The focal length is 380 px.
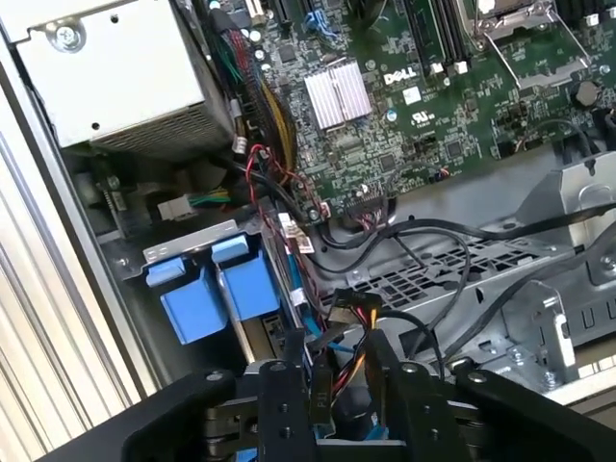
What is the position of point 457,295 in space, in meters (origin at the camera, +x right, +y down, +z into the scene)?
(0.097, 0.039, 0.248)

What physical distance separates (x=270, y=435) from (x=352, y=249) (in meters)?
0.259

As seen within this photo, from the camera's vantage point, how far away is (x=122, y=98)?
0.510ft

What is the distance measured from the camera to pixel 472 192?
13.40 inches

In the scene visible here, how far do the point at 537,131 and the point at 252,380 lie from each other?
12.97 inches

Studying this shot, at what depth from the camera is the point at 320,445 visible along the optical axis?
3.17 inches

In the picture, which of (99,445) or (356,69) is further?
(356,69)

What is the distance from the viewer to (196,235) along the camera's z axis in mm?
174

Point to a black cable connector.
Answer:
(348, 316)

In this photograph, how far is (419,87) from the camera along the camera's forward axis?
31.1cm

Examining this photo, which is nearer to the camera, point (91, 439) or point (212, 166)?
point (91, 439)

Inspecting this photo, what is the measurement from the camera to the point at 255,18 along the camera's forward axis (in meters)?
0.283

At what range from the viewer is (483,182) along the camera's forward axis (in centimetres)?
34.0

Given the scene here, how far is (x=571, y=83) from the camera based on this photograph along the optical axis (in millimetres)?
323

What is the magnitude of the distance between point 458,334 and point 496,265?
57 millimetres

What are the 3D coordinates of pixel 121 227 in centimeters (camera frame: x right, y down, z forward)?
(-9.0, -0.4, 18.2)

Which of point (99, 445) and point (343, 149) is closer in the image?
point (99, 445)

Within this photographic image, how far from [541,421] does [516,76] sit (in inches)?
12.44
